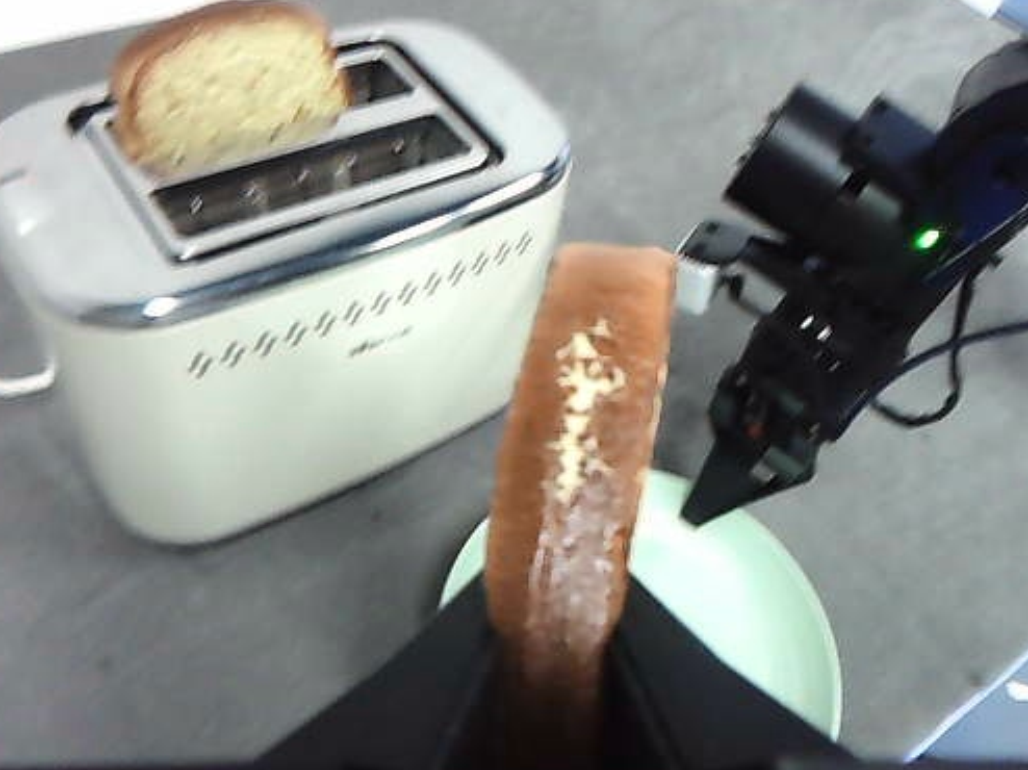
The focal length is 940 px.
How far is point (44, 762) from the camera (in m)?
0.420
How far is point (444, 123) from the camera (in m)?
0.456
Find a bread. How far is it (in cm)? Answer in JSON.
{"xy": [229, 82], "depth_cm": 42.2}
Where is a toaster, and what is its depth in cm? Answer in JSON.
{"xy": [267, 327], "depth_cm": 38.7}
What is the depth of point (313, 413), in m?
0.443
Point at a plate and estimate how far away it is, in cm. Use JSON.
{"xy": [725, 575], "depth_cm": 51.0}
